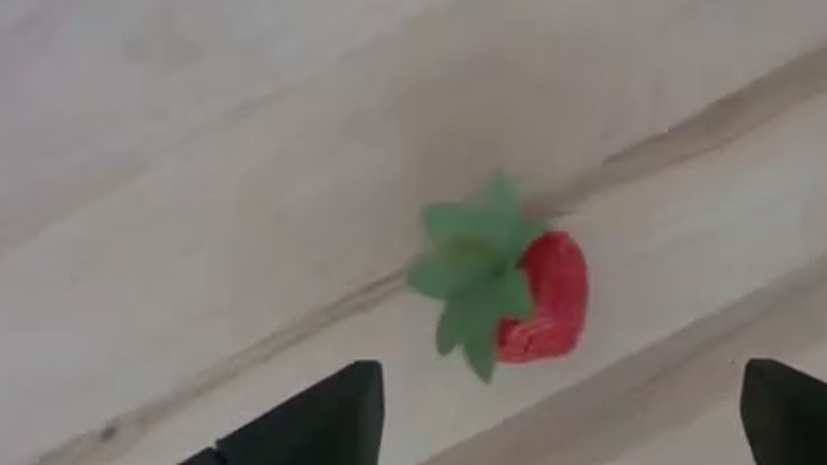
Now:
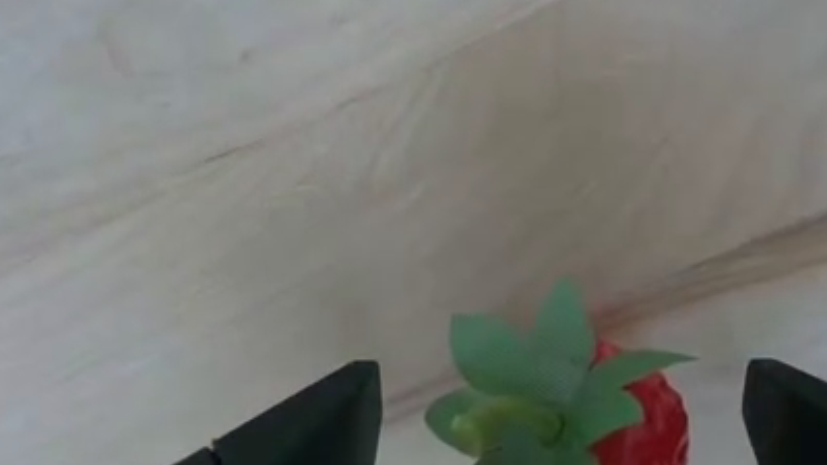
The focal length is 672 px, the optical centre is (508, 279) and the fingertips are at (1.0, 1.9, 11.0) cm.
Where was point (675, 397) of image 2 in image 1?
[574, 246]
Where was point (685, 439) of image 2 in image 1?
[585, 276]
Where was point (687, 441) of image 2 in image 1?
[586, 278]
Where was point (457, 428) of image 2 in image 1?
[431, 285]
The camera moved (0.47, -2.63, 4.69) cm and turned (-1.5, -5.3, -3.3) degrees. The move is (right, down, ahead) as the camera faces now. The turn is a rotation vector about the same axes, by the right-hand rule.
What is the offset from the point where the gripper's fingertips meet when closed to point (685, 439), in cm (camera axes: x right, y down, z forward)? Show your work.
Same point in image 1: (585, 276)
Lens distortion: small
Corrected for the turn = (585, 276) rotated by (1.5, 5.3, 3.3) degrees = (649, 265)
Disparity in y = 265 - 439 = -174 px
Pixels from centre = 265 - 279 = -14 px
Depth = (focal length * move down - pixels from centre * move ahead) / disparity = (672 * (-2.63) - (-14) * 4.69) / (-174) = (-1767.36 - (-65.66)) / (-174) = -1701.7 / (-174) = 9.8 cm
Right of the camera = (x - centre x) * depth / focal length = (685 - 508) * 9.8 / 672 = 2.6 cm
Down from the camera = (y - centre y) * depth / focal length = (439 - 279) * 9.8 / 672 = 2.3 cm
Offset = (right, down, depth) - fingertips = (2.6, 2.3, 9.8) - (1.0, 1.9, 11.0) = (1.6, 0.4, -1.2) cm
Is that point where the fingertips would close? yes
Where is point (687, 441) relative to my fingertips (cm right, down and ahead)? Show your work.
Same point in image 1: (586, 278)
Lens distortion: small
Corrected for the turn = (586, 278) rotated by (1.5, 5.3, 3.3) degrees = (650, 267)
Disparity in y = 267 - 441 = -174 px
Pixels from centre = 267 - 279 = -12 px
Depth = (focal length * move down - pixels from centre * move ahead) / disparity = (672 * (-2.63) - (-12) * 4.69) / (-174) = (-1767.36 - (-56.28)) / (-174) = -1711.08 / (-174) = 9.8 cm
Right of the camera = (x - centre x) * depth / focal length = (687 - 508) * 9.8 / 672 = 2.6 cm
Down from the camera = (y - centre y) * depth / focal length = (441 - 279) * 9.8 / 672 = 2.4 cm
Offset = (right, down, depth) - fingertips = (2.6, 2.4, 9.8) - (1.0, 1.9, 11.0) = (1.6, 0.5, -1.2) cm
Is that point where the fingertips would close? yes
